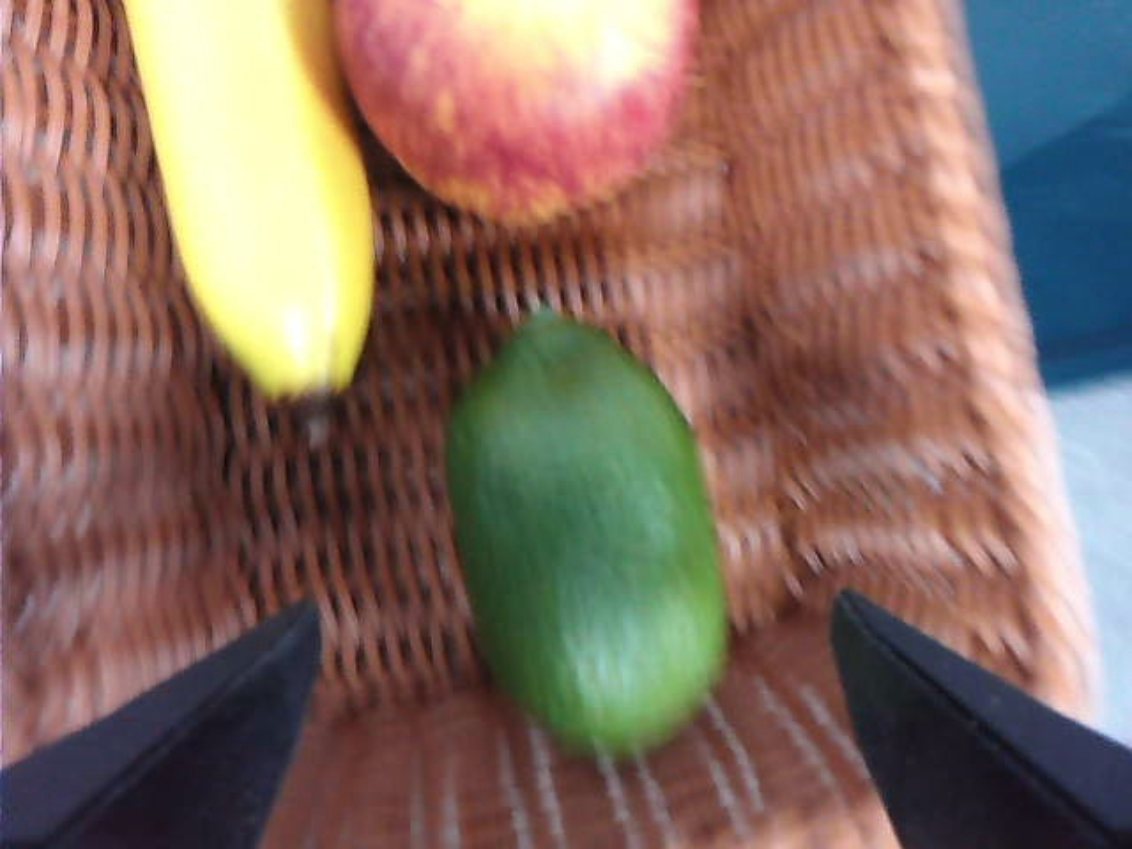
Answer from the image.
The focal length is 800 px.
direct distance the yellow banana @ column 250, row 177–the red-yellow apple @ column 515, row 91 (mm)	54
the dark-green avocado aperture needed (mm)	50
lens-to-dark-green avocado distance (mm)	143
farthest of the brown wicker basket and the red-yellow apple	brown wicker basket
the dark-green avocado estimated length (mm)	88
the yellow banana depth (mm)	153
